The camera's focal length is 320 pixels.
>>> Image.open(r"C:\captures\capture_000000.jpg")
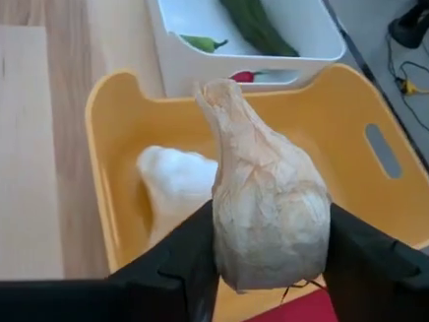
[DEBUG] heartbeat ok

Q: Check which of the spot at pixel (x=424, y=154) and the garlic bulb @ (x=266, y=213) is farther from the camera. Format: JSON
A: {"answer": "spot at pixel (x=424, y=154)"}
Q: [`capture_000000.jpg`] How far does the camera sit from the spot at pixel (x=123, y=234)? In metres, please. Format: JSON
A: {"answer_m": 0.212}
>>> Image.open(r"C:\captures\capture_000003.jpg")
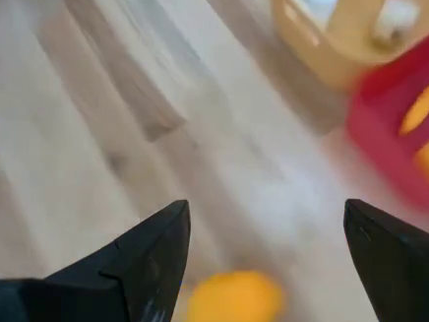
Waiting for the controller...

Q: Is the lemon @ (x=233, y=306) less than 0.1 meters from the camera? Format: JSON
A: {"answer": false}
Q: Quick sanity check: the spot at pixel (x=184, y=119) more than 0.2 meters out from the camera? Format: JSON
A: {"answer": true}
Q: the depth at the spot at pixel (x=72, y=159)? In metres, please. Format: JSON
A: {"answer_m": 0.312}
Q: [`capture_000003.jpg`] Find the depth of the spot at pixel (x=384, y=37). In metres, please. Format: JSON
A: {"answer_m": 0.292}
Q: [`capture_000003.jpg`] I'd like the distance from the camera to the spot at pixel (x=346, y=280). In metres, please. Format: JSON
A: {"answer_m": 0.258}
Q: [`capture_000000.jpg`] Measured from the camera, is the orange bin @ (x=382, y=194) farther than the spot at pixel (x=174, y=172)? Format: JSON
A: {"answer": true}
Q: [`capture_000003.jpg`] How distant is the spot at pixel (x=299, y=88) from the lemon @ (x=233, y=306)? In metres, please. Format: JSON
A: {"answer_m": 0.206}
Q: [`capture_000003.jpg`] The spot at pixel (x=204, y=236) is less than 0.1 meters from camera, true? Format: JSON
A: {"answer": false}
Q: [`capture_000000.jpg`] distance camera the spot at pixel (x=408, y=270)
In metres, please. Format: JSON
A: {"answer_m": 0.058}
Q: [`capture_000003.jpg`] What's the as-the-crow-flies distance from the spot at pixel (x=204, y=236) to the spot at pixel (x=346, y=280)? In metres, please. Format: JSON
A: {"answer_m": 0.126}
